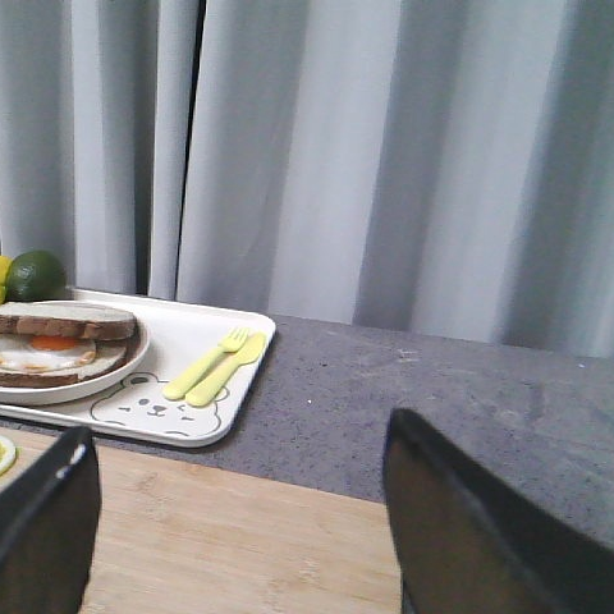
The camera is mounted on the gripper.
Prompt: How far sideways must you move the gripper to be aligned with the cutting board near (x=196, y=537) in centimetres? Reply in plain English.
Response: 2.8 centimetres left, more or less.

Prompt: To point my fingers straight at the cutting board near (x=196, y=537), up or down in my image? Reply in plain English.
Response: Go down.

Prompt: How far forward until the jaws are level with the cutting board near (x=196, y=537) in centimetres? Reply in plain English.
Response: 21.5 centimetres more.

